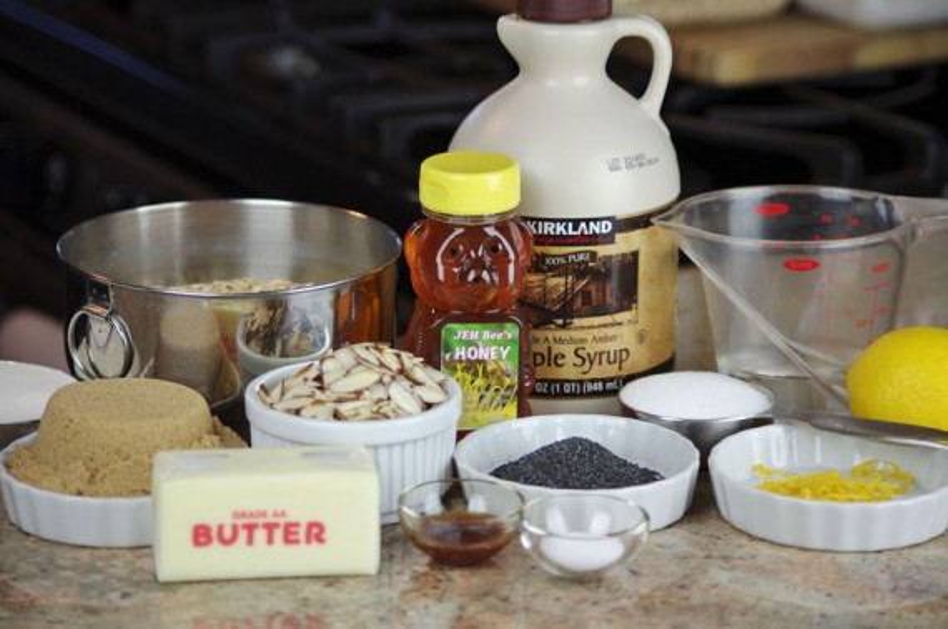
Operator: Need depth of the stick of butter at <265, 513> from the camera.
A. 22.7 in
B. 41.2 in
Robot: B.
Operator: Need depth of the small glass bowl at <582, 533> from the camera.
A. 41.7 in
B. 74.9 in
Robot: A.
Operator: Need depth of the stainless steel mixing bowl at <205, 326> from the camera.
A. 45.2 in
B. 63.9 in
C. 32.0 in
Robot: A.
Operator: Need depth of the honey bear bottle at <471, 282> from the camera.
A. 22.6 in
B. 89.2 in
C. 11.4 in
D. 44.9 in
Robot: D.
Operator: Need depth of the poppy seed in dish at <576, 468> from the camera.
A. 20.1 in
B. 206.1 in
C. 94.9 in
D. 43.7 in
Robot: D.
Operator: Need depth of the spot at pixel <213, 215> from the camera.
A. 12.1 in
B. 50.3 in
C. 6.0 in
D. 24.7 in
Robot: B.
